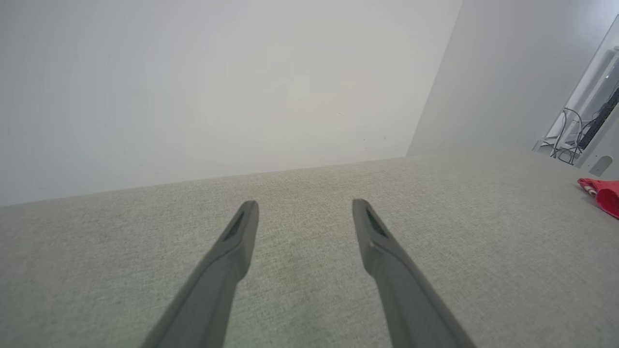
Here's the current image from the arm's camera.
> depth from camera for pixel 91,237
The camera sees pixel 91,237 at a depth of 19.0 centimetres.
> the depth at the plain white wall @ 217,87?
The camera is separated from the plain white wall @ 217,87 by 39.1 centimetres.
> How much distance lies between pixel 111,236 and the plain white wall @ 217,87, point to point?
The segment joining pixel 111,236 and the plain white wall @ 217,87 has a length of 27.5 centimetres.
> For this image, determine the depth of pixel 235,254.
The range from the camera to pixel 235,254 is 7.6 centimetres.
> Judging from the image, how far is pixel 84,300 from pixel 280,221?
The segment joining pixel 84,300 and pixel 280,221 has a length of 14.2 centimetres.
